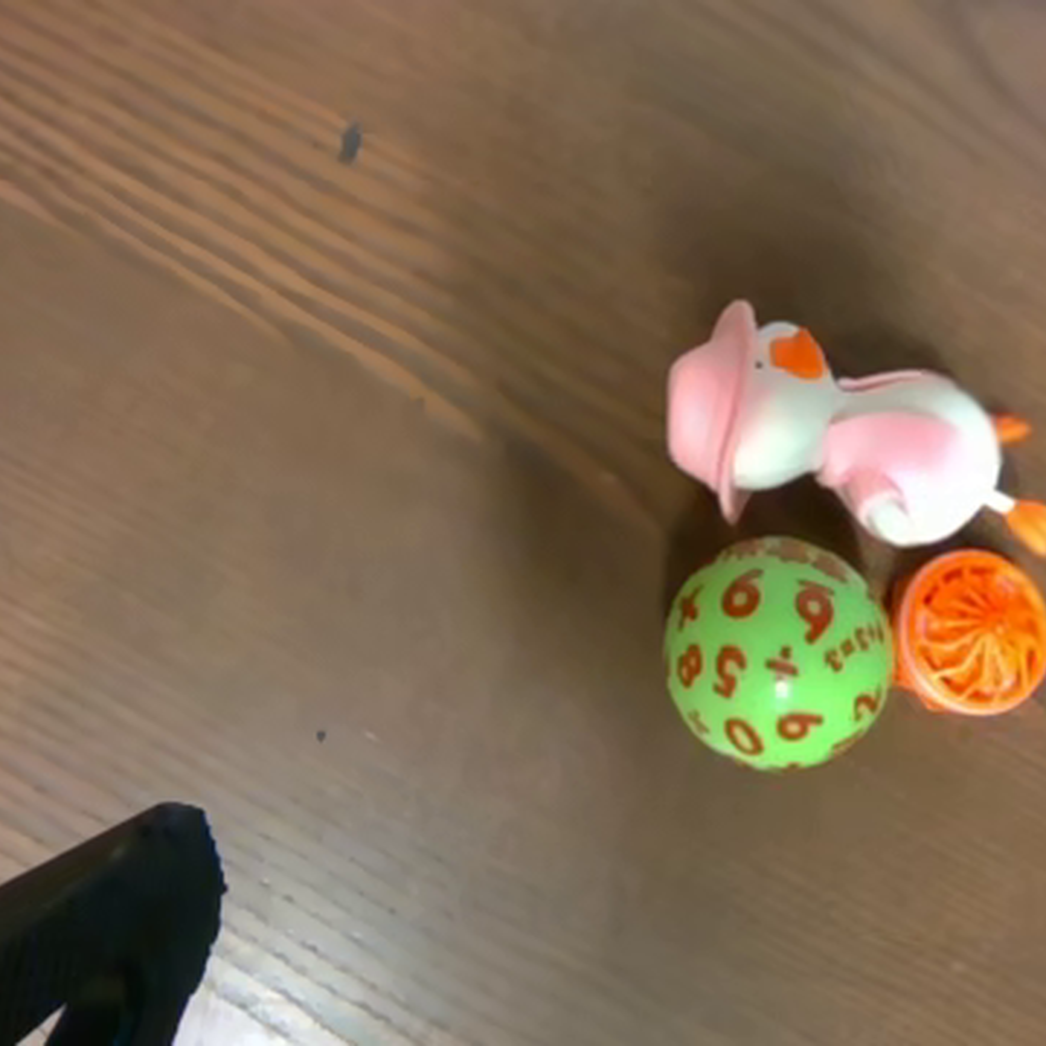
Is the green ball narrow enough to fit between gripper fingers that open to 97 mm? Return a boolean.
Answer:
true
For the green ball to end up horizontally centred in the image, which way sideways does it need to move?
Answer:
left
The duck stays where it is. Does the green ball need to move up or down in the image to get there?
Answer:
up
